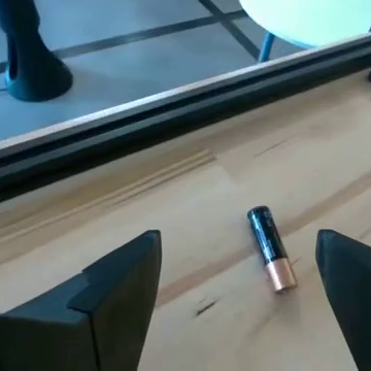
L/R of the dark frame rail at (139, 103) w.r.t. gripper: left
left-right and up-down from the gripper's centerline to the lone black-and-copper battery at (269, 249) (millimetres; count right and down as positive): [20, 38]
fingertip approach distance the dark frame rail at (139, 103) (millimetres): 127
